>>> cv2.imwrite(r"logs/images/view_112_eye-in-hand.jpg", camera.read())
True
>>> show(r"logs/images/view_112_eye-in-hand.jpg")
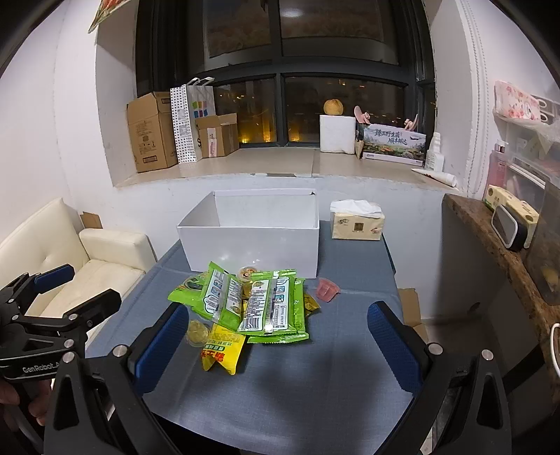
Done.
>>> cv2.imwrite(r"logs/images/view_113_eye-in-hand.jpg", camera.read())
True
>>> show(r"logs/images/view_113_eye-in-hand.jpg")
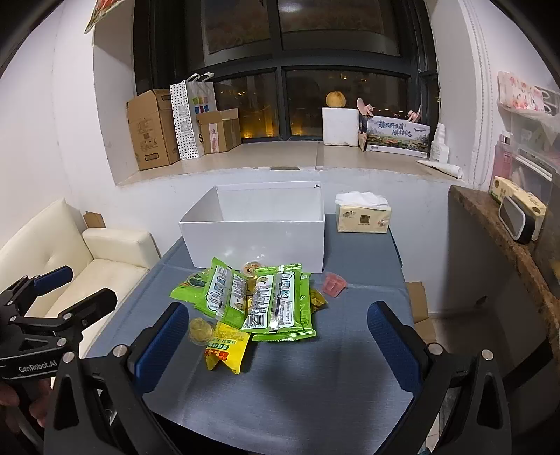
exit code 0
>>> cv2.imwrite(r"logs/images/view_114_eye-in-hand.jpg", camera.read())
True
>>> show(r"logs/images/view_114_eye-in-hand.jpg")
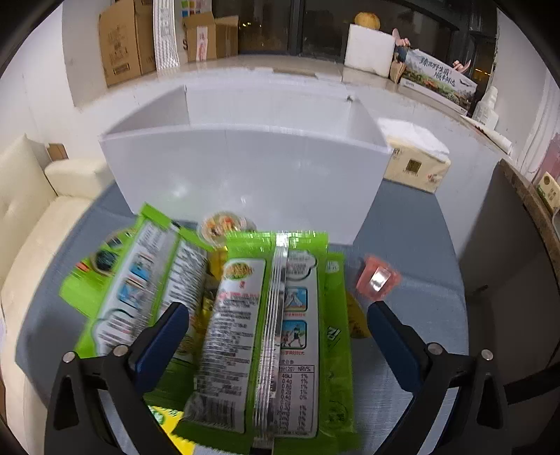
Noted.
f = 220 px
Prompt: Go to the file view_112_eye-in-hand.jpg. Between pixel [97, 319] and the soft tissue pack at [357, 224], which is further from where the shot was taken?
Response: soft tissue pack at [357, 224]

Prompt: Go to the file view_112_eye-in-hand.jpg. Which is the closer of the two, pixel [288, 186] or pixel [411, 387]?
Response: pixel [411, 387]

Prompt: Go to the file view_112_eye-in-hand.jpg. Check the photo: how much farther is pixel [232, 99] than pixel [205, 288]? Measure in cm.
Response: 69.5

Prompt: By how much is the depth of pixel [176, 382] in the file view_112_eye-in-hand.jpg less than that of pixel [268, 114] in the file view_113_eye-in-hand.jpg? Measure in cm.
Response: 76.9

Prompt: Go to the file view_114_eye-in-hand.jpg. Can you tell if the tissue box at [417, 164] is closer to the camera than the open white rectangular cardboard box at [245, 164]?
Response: no

